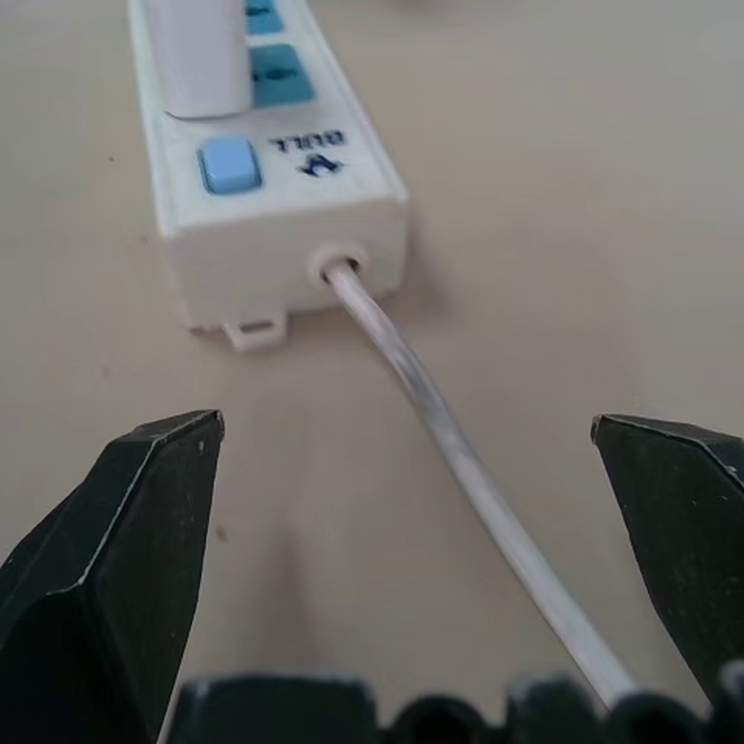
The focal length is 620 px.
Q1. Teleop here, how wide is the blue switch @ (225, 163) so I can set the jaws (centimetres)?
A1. roughly 1.3 cm

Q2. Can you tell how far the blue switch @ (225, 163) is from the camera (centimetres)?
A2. roughly 14.2 cm

